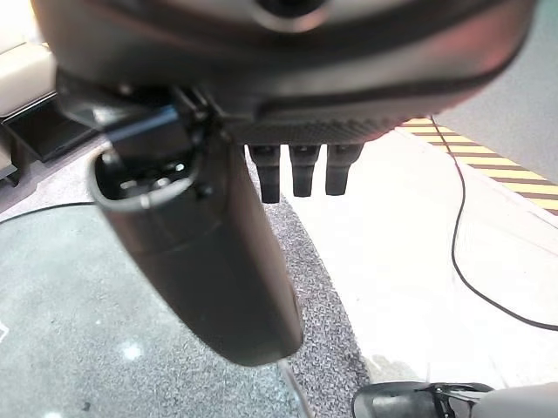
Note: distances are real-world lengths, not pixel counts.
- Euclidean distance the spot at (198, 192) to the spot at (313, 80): 0.031 m
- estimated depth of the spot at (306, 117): 0.058 m
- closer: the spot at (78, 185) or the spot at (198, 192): the spot at (198, 192)
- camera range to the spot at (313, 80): 0.049 m
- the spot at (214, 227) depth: 0.057 m
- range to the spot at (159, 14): 0.041 m
